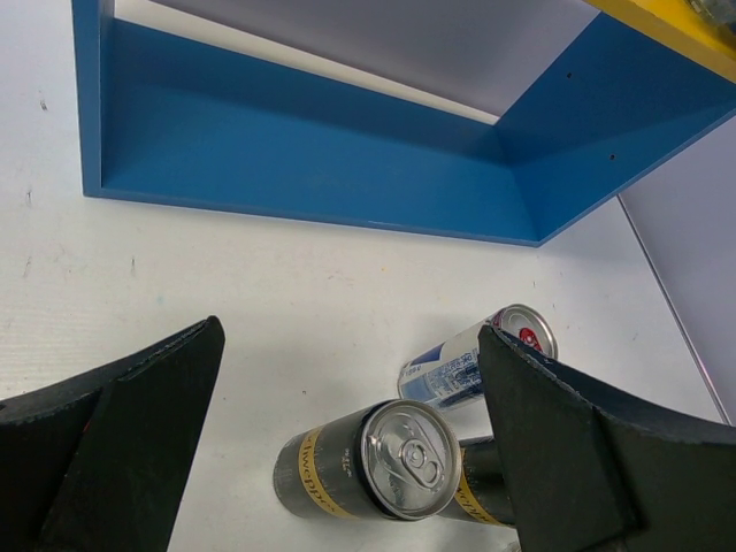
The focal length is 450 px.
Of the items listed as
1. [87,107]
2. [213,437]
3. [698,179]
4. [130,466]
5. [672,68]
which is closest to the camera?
[130,466]

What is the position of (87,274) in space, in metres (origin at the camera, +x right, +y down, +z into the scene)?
(-0.199, -0.003, 0.319)

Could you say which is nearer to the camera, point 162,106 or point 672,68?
point 162,106

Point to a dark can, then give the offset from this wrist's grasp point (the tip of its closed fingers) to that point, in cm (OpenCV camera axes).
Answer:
(368, 466), offset (0.7, 6.7, 5.4)

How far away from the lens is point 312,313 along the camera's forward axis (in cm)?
39.1

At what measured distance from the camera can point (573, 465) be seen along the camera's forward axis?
8.1cm

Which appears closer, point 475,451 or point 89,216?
point 475,451

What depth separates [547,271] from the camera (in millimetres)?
578

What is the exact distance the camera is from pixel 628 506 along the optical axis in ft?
0.21

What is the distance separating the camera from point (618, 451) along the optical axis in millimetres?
67

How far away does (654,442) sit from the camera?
0.193ft

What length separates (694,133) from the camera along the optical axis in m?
0.42

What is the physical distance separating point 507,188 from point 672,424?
57.0 cm

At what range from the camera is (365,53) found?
0.57 meters

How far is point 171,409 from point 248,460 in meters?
0.23

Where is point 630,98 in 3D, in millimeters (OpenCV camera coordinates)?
(284, -194, 478)

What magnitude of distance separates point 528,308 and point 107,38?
35.0 centimetres

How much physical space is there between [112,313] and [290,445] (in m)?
0.16
